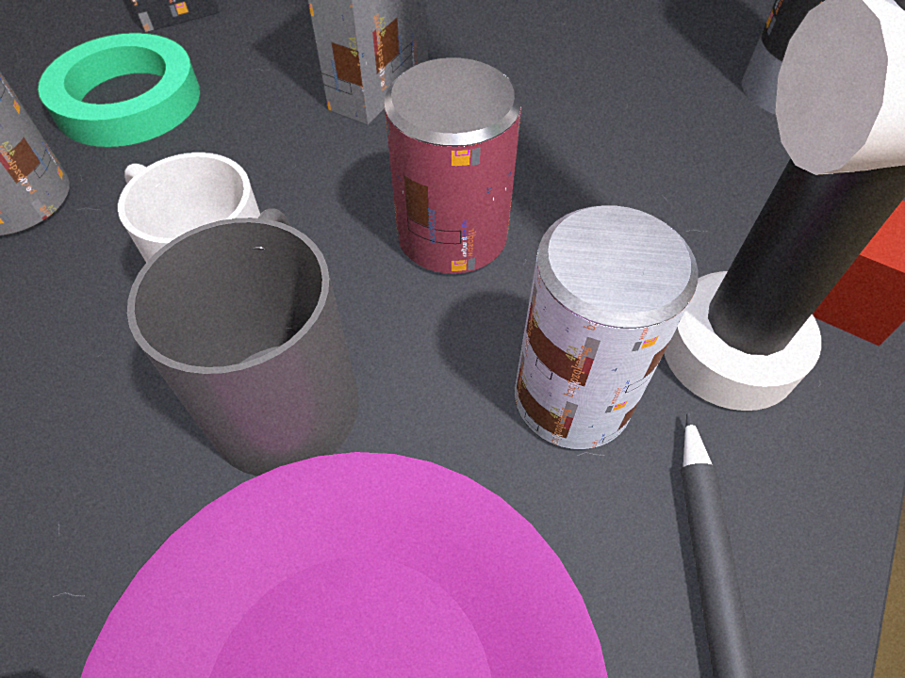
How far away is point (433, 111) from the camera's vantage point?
0.33 m

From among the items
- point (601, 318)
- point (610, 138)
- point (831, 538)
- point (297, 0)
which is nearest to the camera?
point (601, 318)

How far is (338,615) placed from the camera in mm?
294

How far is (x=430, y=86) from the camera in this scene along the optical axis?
34.5 centimetres

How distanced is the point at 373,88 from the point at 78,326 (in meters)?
0.27

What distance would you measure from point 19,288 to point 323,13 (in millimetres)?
269

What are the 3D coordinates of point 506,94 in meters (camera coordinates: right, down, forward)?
(0.029, -0.131, 0.341)

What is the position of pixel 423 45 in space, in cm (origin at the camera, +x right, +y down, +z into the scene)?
(-2.4, -24.0, 52.2)

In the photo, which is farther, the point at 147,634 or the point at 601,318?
the point at 147,634

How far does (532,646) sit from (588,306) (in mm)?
152

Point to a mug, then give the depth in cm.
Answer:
(241, 318), 34.7 cm

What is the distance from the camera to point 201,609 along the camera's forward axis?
11.43 inches

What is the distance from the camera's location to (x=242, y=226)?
29.5 centimetres

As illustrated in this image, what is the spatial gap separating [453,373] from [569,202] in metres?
0.16

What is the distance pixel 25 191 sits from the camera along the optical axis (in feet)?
1.35

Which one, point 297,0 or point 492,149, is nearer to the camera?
point 492,149

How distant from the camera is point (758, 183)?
0.46 m

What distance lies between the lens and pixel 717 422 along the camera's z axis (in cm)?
35.5
